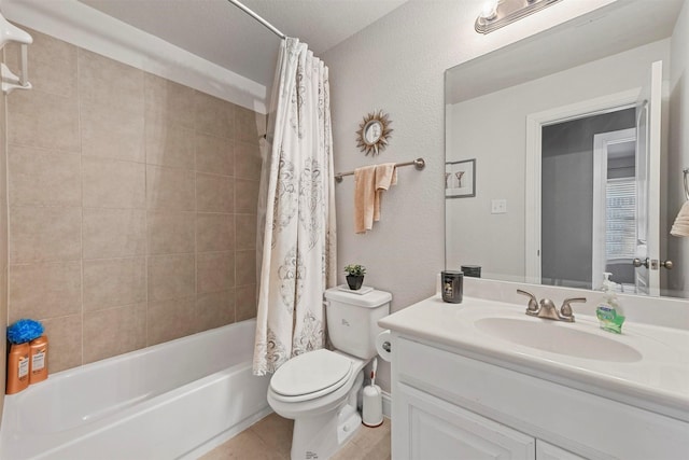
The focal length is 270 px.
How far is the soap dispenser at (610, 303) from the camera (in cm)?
88.3
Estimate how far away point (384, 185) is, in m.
1.538
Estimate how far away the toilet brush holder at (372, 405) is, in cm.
154.3
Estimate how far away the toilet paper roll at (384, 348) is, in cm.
123.6
